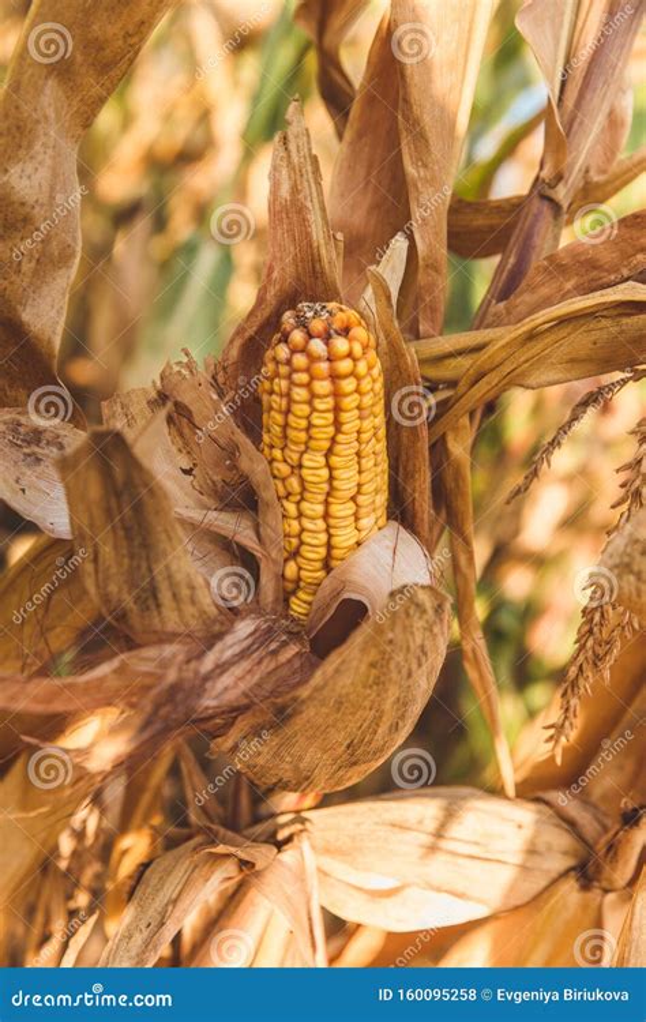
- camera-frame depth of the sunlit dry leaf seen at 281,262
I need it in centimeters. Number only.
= 49.2
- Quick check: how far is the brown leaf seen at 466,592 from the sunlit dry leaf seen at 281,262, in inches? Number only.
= 6.9
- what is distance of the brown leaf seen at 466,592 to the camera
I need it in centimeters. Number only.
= 57.9
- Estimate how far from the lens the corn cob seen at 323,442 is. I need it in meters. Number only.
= 0.470
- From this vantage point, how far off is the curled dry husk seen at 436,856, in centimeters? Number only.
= 57.6
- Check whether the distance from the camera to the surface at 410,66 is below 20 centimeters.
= No
